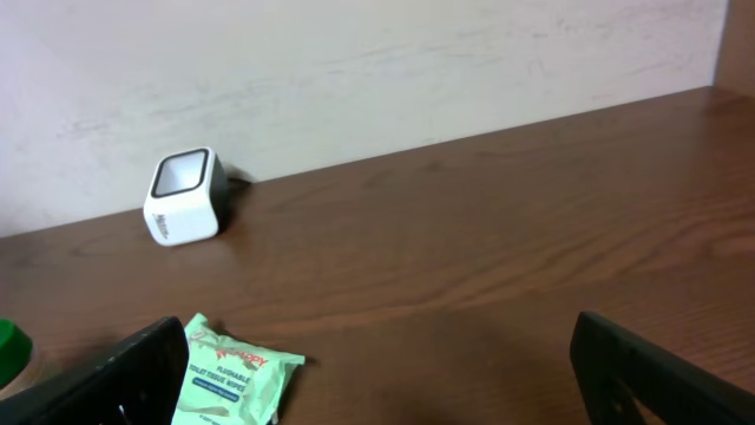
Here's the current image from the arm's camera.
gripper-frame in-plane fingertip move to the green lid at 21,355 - left 10.1 inches, then down 5.4 inches
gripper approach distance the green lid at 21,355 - 5.2 inches
